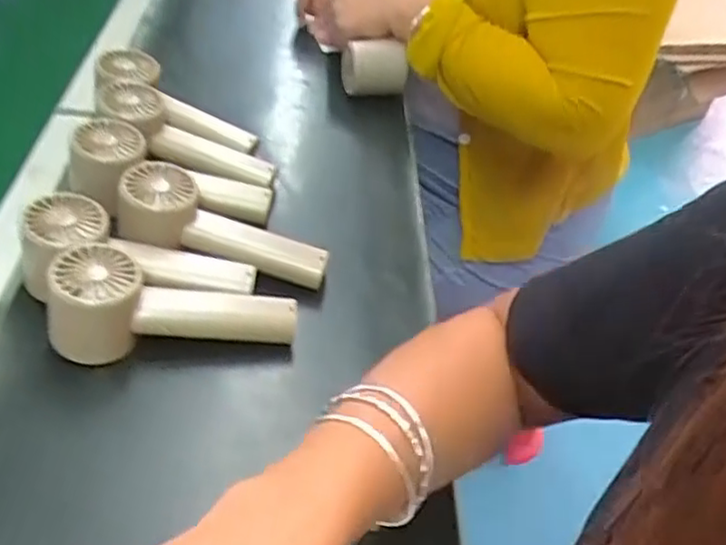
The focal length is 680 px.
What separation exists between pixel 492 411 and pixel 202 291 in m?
0.217

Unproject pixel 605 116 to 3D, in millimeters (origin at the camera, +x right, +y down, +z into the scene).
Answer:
(238, -152, 676)

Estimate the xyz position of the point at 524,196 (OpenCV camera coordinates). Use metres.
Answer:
(0.181, -0.085, 0.773)

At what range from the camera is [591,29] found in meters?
0.539

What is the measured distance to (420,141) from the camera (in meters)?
0.831

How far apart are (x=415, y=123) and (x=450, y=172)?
8.3 cm

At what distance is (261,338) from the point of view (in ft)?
1.522

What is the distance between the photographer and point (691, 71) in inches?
72.49

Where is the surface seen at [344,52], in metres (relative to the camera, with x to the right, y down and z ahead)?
(-0.020, -0.235, 0.728)

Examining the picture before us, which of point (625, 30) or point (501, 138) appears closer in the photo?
point (625, 30)

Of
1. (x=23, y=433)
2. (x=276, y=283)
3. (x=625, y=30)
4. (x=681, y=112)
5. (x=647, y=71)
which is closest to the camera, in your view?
(x=23, y=433)

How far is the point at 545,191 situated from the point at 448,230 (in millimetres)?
152

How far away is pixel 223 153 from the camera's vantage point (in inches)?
22.96

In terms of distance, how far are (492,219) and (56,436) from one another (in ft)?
1.823

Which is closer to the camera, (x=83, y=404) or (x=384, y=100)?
(x=83, y=404)

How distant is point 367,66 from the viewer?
723 mm

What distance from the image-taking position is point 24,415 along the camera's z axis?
1.306 ft

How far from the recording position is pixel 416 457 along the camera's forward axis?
0.301 meters

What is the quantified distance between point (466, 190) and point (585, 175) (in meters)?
0.128

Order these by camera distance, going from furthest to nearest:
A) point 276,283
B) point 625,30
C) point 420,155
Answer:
point 420,155, point 625,30, point 276,283

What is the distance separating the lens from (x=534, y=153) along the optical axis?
713 mm

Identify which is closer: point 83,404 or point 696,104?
point 83,404
